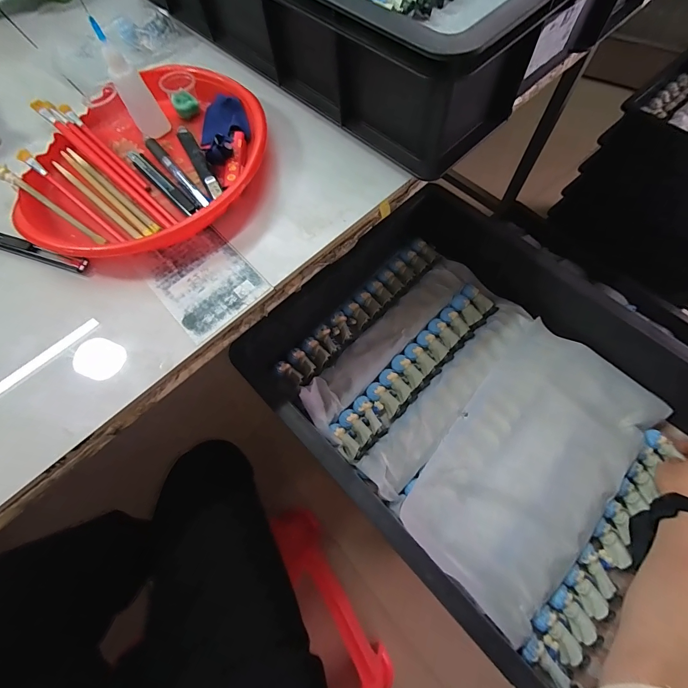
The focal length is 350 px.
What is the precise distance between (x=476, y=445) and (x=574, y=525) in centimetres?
13.2

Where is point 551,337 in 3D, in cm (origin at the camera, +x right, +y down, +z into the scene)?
(30.1, -1.2, 50.9)

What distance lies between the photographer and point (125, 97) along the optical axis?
0.35m

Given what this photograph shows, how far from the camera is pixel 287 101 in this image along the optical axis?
15.78 inches

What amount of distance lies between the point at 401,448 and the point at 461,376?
0.13 metres

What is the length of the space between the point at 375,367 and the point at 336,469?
16.8 cm

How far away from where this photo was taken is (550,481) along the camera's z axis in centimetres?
44.7

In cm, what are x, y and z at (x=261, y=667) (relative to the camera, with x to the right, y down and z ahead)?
(-8.0, 31.2, 36.5)

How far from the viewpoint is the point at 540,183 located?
1213 millimetres

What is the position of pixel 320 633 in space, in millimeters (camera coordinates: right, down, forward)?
(-50, 633, 823)

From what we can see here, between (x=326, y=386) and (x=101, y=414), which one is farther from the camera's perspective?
(x=326, y=386)

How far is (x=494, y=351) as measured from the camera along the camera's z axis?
51.2 cm

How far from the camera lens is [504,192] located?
1012 mm

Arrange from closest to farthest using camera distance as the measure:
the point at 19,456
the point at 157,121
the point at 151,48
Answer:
the point at 19,456 < the point at 157,121 < the point at 151,48

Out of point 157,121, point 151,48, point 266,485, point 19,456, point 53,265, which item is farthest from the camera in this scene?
point 266,485

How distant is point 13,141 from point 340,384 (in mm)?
511

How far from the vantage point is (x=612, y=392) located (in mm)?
477

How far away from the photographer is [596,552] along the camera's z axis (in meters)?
0.44

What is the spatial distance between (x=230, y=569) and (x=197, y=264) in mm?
336

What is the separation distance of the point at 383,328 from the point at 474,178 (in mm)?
753

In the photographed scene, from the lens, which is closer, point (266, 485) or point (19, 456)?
point (19, 456)

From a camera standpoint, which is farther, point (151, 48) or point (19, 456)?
point (151, 48)

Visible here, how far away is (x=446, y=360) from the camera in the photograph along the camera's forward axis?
518 millimetres
